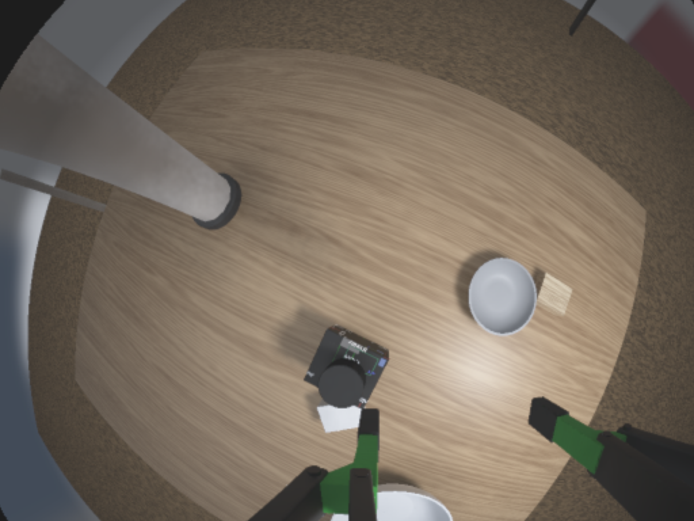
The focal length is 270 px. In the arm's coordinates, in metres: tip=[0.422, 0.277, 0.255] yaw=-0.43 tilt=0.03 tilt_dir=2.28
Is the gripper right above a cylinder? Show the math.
Cylinder: at (342, 383)
Where the gripper would land: (416, 350)
Error right in the picture ≈ -0.082 m
Error up in the picture ≈ -0.016 m
Picture right, in the arm's axes = (cos(yaw), sin(yaw)) = (cos(-0.43), sin(-0.43)) = (0.909, -0.417)
Picture up, in the arm's axes = (-sin(yaw), cos(yaw)) = (0.417, 0.909)
Move = error right × picture right + error up × picture up = -0.082 × (0.909, -0.417) + (-0.016) × (0.417, 0.909) = (-0.081, 0.020) m
Target = tip + move = (0.422, 0.277) + (-0.081, 0.020) = (0.341, 0.297) m
Length of the move = √((-0.081)² + 0.020²) = 0.083 m
Lined up (within 0.02 m)? 0.083 ≥ 0.02, so no
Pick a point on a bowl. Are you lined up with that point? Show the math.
Bowl: at (502, 296)
Where the gripper would land: (416, 350)
Error right in the picture ≈ 0.116 m
Error up in the picture ≈ 0.071 m
Picture right, in the arm's axes = (cos(yaw), sin(yaw)) = (cos(-0.43), sin(-0.43)) = (0.909, -0.417)
Picture up, in the arm's axes = (-sin(yaw), cos(yaw)) = (0.417, 0.909)
Move = error right × picture right + error up × picture up = 0.116 × (0.909, -0.417) + 0.071 × (0.417, 0.909) = (0.135, 0.016) m
Target = tip + move = (0.422, 0.277) + (0.135, 0.016) = (0.557, 0.293) m
Length of the move = √(0.135² + 0.016²) = 0.136 m
Lined up (within 0.02 m)? 0.136 ≥ 0.02, so no
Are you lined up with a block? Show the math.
Block: at (338, 417)
Where the gripper would land: (416, 350)
Error right in the picture ≈ -0.099 m
Error up in the picture ≈ -0.082 m
Picture right, in the arm's axes = (cos(yaw), sin(yaw)) = (cos(-0.43), sin(-0.43)) = (0.909, -0.417)
Picture up, in the arm's axes = (-sin(yaw), cos(yaw)) = (0.417, 0.909)
Move = error right × picture right + error up × picture up = -0.099 × (0.909, -0.417) + (-0.082) × (0.417, 0.909) = (-0.124, -0.033) m
Target = tip + move = (0.422, 0.277) + (-0.124, -0.033) = (0.298, 0.244) m
Length of the move = √((-0.124)² + (-0.033)²) = 0.128 m
Lined up (within 0.02 m)? 0.128 ≥ 0.02, so no
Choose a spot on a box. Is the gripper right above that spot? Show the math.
Box: at (350, 350)
Where the gripper would land: (416, 350)
Error right in the picture ≈ -0.078 m
Error up in the picture ≈ 0.011 m
Picture right, in the arm's axes = (cos(yaw), sin(yaw)) = (cos(-0.43), sin(-0.43)) = (0.909, -0.417)
Picture up, in the arm's axes = (-sin(yaw), cos(yaw)) = (0.417, 0.909)
Move = error right × picture right + error up × picture up = -0.078 × (0.909, -0.417) + 0.011 × (0.417, 0.909) = (-0.066, 0.043) m
Target = tip + move = (0.422, 0.277) + (-0.066, 0.043) = (0.356, 0.320) m
Length of the move = √((-0.066)² + 0.043²) = 0.079 m
Lined up (within 0.02 m)? 0.079 ≥ 0.02, so no
